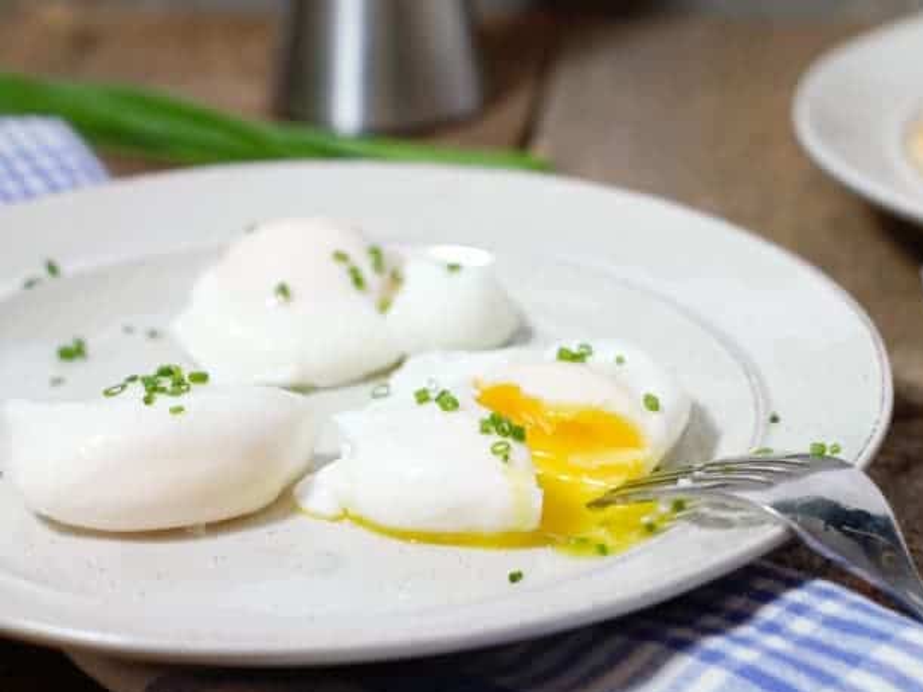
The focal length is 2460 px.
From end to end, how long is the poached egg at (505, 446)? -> I'd say 9.0 cm.
